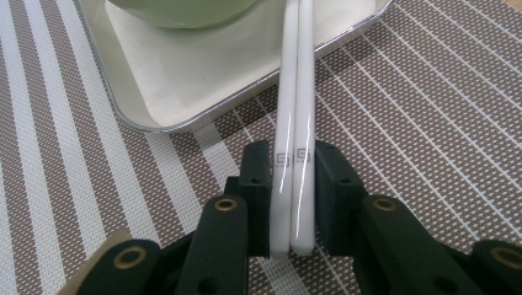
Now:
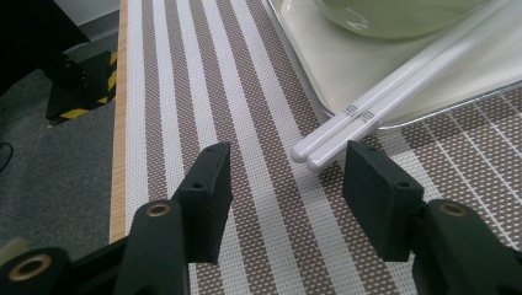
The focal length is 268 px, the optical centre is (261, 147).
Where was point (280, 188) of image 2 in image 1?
[103, 203]
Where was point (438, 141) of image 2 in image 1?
[246, 127]
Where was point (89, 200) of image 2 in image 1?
hidden
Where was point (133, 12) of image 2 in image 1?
out of view
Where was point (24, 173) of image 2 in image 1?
out of view
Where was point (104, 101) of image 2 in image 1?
hidden
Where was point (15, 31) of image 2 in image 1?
out of view
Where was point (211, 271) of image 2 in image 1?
out of view
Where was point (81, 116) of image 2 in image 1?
out of view
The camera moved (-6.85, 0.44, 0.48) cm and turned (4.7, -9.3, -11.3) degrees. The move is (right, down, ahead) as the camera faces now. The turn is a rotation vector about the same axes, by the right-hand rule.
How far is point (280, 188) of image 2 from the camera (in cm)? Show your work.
In image 1: (103, 203)
Lens distortion: small
Without the rotation = (103, 203) rotated by (-4.7, 9.3, 11.3) degrees = (146, 195)
Disparity in x = 146 − 280 = -134 px
Pixels from centre = 146 − 261 = -115 px
Depth = (focal length × move right − pixels from centre × move ahead) ÷ disparity = (268 × (-6.85) − (-115) × 0.48) ÷ (-134) = (-1835.8 − (-55.2)) ÷ (-134) = -1780.6 ÷ (-134) = 13.3 cm
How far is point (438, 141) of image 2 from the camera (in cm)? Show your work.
In image 1: (246, 127)
Lens distortion: small
Without the rotation = (246, 127) rotated by (-4.7, 9.3, 11.3) degrees = (291, 151)
Disparity in x = 291 − 438 = -147 px
Pixels from centre = 291 − 261 = 30 px
Depth = (focal length × move right − pixels from centre × move ahead) ÷ disparity = (268 × (-6.85) − 30 × 0.48) ÷ (-147) = (-1835.8 − 14.4) ÷ (-147) = -1850.2 ÷ (-147) = 12.6 cm
